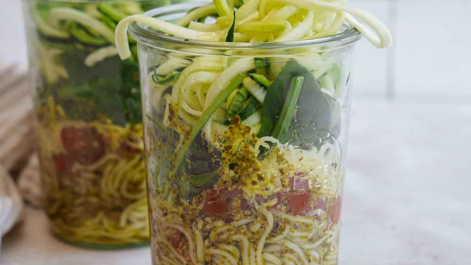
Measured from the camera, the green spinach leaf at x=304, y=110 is 59 cm away.
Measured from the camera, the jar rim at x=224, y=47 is 59 cm away.
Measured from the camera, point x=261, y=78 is 59 cm away.
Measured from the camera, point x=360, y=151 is 92 cm away.
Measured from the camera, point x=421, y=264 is 73 cm away.
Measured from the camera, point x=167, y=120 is 62 cm away.
